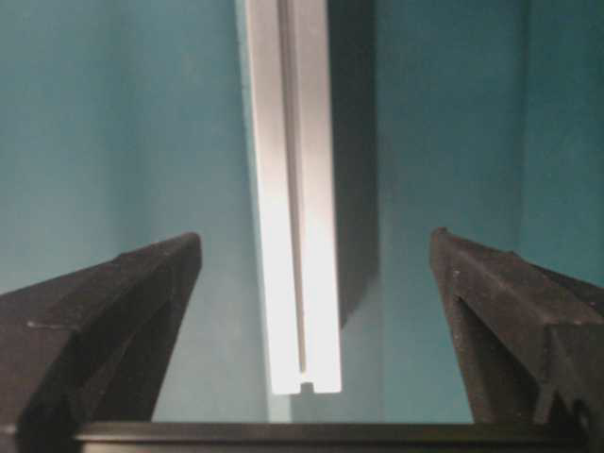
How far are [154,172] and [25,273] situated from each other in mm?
85

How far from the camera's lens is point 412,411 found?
32.1 centimetres

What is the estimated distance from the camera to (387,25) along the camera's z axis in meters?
0.27

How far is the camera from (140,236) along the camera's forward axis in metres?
0.30

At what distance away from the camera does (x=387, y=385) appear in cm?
31.7

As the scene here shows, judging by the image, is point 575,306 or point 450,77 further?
point 450,77

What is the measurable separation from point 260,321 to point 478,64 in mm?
160

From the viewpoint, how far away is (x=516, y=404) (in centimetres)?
11.6

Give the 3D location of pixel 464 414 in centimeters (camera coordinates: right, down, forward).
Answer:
(8.7, 9.4, 32.0)

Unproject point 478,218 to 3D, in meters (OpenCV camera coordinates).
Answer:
(0.086, -0.008, 0.292)

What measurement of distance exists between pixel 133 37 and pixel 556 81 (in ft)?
0.63

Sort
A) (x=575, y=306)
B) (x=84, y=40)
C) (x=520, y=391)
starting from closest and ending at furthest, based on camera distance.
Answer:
(x=575, y=306) < (x=520, y=391) < (x=84, y=40)

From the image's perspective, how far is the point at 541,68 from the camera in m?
0.27

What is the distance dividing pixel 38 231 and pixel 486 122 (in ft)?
0.72

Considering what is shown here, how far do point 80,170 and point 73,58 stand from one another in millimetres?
51

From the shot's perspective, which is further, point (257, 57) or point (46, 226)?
point (46, 226)

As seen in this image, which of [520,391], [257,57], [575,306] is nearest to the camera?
[575,306]

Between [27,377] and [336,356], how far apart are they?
20.8cm

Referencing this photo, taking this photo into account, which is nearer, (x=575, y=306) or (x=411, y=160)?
(x=575, y=306)

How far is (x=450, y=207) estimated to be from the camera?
0.953 ft

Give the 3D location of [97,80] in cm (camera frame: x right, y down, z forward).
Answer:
(-9.2, -7.1, 28.1)

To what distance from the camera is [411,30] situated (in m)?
0.27

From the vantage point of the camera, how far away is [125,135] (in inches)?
11.31
